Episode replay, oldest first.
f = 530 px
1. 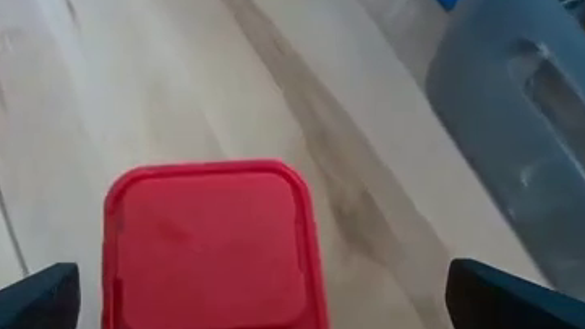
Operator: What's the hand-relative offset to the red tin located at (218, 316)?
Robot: 0.012 m left / 0.005 m down / 0.003 m back
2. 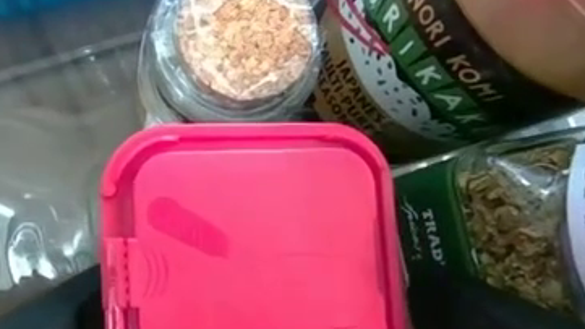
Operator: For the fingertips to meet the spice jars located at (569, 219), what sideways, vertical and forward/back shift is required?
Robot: 0.040 m right / 0.026 m up / 0.025 m back
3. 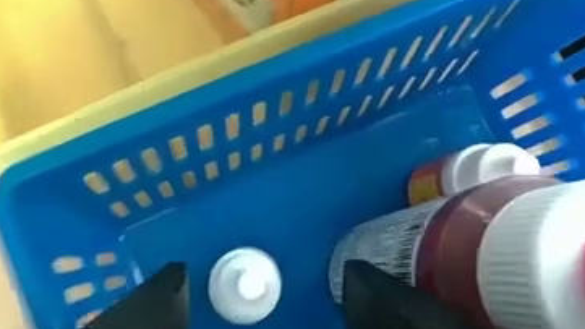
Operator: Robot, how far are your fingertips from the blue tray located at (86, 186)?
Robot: 0.048 m
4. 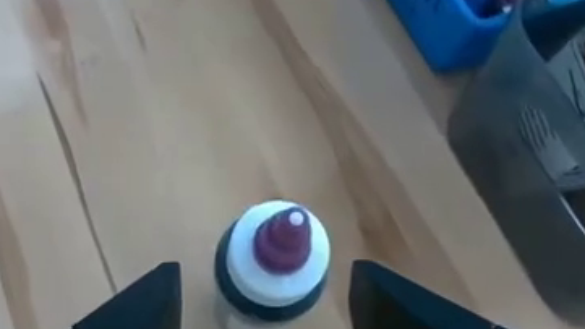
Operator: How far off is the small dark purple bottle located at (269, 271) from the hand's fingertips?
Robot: 0.028 m
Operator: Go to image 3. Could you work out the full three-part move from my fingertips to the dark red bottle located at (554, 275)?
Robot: 0.031 m right / 0.023 m up / 0.037 m back
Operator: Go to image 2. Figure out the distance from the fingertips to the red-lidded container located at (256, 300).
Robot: 0.032 m
